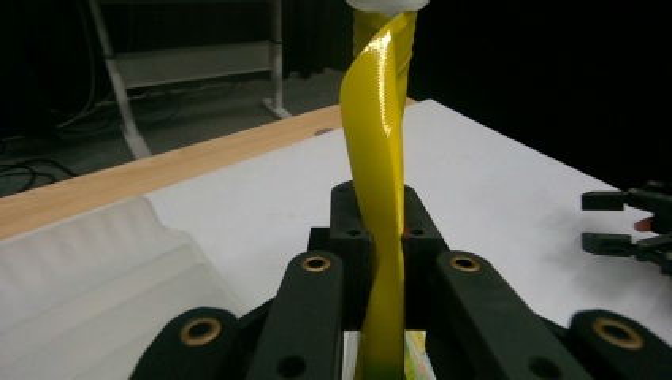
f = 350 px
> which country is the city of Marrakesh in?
Morocco
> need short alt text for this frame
A black robot gripper works over a white-covered table with a translucent plastic tray to the left.
> 100 cm — is the spot at (301, 155) closer than that to the camera?
Yes
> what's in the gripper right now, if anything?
a shiny yellow strip
> Which lies at the greater depth: the spot at (108, 144) or the spot seen at (381, 157)? Answer in a sentence.
Of the spot at (108, 144) and the spot seen at (381, 157), the one farther from the camera is the spot at (108, 144).
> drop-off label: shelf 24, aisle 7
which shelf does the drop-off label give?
It gives shelf 24.
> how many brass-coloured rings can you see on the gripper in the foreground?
four
